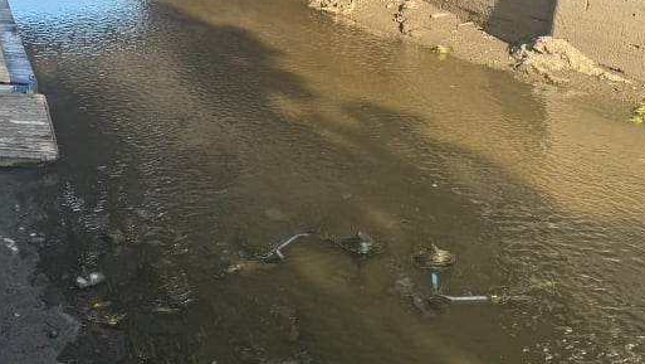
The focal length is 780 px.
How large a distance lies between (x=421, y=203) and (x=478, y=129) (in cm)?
247

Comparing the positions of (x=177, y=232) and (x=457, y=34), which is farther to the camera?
(x=457, y=34)

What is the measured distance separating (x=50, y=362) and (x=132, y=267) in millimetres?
1293

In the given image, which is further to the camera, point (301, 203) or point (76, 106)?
point (76, 106)

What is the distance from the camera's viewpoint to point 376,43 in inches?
550

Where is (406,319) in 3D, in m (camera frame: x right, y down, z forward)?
(0.61, 1.00, 5.89)

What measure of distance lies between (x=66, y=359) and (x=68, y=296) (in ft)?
2.62

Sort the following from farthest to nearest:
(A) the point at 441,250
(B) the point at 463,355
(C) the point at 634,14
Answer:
(C) the point at 634,14 > (A) the point at 441,250 > (B) the point at 463,355

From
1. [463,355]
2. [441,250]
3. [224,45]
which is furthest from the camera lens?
[224,45]

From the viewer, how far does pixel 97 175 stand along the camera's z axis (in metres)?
7.91

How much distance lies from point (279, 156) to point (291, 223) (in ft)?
5.37

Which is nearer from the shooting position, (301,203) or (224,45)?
(301,203)

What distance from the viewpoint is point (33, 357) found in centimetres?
516

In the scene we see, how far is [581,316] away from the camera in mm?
6022

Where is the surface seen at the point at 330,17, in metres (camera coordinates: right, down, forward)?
(0.15, -3.44, 16.07)

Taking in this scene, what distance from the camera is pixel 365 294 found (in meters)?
6.17

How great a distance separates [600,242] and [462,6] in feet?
27.8

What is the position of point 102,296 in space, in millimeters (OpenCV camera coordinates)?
(-1671, 862, 5915)

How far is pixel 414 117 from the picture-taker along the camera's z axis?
10.2 meters

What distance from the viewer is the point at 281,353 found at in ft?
17.8

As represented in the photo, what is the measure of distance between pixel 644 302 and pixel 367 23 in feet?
33.3

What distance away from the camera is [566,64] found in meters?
12.1

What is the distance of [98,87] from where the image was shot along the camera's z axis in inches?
425
